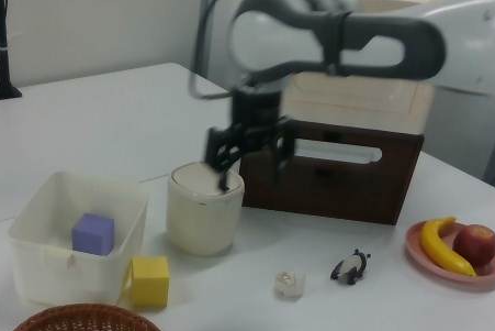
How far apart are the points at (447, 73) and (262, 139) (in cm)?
36.3
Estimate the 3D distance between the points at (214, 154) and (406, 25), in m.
0.371
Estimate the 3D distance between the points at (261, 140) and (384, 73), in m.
0.323
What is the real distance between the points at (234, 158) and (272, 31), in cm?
27.0
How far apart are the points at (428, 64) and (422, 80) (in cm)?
2.5
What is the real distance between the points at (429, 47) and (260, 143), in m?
0.374
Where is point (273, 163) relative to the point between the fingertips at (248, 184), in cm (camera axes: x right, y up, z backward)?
4.0, 3.3, -0.2
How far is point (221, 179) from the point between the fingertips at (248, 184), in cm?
5.9
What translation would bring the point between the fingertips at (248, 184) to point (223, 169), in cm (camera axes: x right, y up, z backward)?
-4.2, 1.8, 5.3
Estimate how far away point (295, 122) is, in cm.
100.6
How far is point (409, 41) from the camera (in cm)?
65.7
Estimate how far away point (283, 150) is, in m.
1.035
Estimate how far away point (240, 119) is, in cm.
95.5
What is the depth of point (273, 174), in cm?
105.4
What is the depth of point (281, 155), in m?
1.028
